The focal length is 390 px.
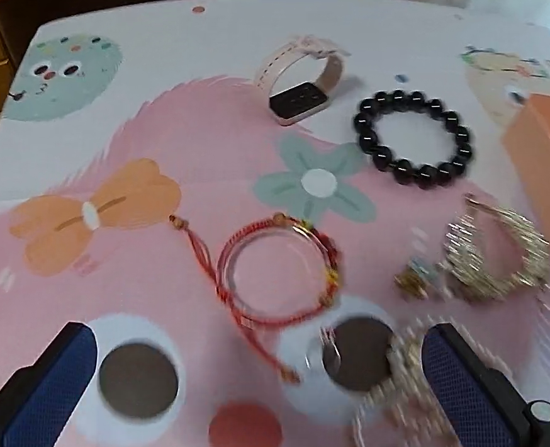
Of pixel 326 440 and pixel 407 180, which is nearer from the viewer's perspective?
pixel 326 440

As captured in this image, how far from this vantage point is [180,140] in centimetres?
24.5

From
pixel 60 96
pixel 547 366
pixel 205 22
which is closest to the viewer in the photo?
pixel 547 366

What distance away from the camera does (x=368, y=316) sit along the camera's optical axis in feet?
0.643

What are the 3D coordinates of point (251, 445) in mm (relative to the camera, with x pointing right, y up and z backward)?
(-10, -104, -161)

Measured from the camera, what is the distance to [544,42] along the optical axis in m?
0.382

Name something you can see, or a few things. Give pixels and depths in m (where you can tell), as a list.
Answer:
- red cord bracelet (280,272)
- black bead bracelet (412,137)
- gold necklace (497,257)
- watch (302,87): 0.267 m

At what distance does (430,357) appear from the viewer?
109mm

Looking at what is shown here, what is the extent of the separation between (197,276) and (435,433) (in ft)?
0.499

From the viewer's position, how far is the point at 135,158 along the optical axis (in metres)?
0.235

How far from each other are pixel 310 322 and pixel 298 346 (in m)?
0.014

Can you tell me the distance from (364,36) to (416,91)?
9.3 cm

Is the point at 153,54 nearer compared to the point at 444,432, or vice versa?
the point at 444,432

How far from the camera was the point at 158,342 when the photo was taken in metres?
0.182

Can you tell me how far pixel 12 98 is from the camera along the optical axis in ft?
0.847

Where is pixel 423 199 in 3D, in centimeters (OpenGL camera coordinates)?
(9.6, 1.5, -23.6)

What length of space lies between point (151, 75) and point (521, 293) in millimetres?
305

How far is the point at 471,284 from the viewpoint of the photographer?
0.203 meters
